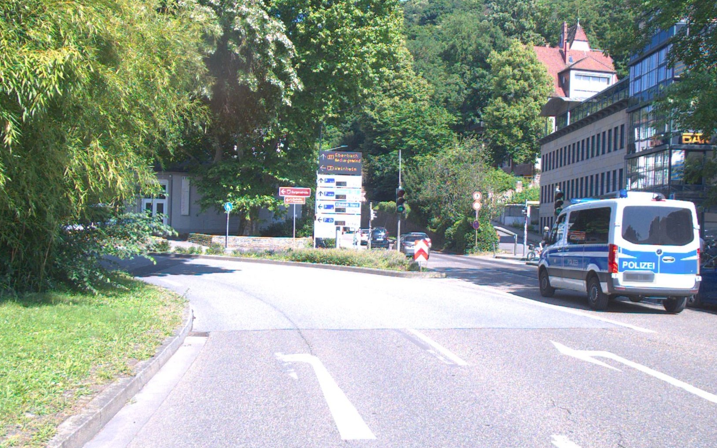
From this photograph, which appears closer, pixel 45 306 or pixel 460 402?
pixel 460 402

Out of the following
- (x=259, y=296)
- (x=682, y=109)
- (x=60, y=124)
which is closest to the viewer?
(x=60, y=124)

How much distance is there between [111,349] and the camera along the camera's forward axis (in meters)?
7.70

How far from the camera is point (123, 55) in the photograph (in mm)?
11659

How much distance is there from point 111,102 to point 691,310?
13.1 metres

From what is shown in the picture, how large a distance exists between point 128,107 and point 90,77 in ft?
5.79

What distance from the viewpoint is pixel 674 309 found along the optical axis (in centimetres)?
1566

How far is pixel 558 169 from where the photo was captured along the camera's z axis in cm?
7278

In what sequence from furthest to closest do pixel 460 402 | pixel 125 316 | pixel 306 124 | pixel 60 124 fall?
pixel 306 124
pixel 60 124
pixel 125 316
pixel 460 402

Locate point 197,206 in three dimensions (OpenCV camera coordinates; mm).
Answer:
(-13552, -1446, 59319)

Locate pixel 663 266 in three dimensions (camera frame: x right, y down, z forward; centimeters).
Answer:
(624, 83, 1448)

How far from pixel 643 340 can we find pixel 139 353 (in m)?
6.95

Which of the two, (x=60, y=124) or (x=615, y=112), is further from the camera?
(x=615, y=112)

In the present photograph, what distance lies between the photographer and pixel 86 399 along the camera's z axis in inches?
223

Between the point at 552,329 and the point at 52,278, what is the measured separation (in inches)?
360

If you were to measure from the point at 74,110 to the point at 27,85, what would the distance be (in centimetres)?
158

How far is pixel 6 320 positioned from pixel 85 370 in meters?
3.39

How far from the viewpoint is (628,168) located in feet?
173

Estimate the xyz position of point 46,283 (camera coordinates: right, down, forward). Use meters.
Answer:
(-5.79, 1.06, 13.01)

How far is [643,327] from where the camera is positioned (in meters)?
11.8

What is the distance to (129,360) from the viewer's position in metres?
7.39

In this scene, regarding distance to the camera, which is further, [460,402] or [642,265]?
[642,265]

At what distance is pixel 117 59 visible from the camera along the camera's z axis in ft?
40.8
